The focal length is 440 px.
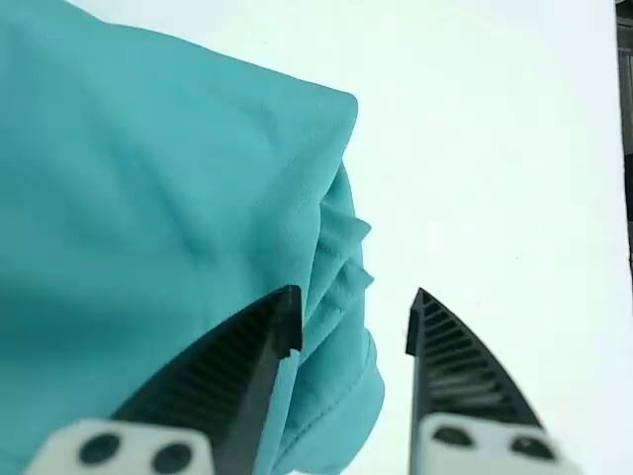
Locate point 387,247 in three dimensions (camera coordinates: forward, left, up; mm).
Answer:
(261, -35, -6)

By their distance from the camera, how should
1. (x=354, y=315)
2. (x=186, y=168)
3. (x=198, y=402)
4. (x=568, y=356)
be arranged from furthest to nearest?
(x=568, y=356) > (x=354, y=315) > (x=186, y=168) > (x=198, y=402)

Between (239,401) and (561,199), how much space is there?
0.918 feet

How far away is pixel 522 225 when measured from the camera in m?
0.290

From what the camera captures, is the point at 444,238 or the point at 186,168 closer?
the point at 186,168

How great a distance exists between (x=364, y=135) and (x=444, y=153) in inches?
2.10

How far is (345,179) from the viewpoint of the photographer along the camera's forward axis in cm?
24.6

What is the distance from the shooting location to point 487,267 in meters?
0.281

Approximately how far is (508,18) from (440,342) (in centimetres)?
26.4

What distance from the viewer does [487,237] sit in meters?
0.282

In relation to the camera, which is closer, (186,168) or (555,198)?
(186,168)

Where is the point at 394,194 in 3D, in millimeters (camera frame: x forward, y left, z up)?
(263, -39, 26)

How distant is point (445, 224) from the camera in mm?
273

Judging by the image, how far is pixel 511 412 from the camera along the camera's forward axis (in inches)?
3.29

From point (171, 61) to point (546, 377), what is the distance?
11.36 inches

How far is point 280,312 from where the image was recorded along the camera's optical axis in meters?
0.120

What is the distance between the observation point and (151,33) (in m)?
0.211

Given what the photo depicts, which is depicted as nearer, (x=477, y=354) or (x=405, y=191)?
(x=477, y=354)

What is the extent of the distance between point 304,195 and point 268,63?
0.085 m

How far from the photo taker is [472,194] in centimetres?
27.9

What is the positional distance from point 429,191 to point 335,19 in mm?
113

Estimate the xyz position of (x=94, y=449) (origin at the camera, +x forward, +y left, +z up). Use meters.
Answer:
(0.071, 0.037, -0.034)

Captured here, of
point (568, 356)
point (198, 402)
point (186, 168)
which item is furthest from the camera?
point (568, 356)
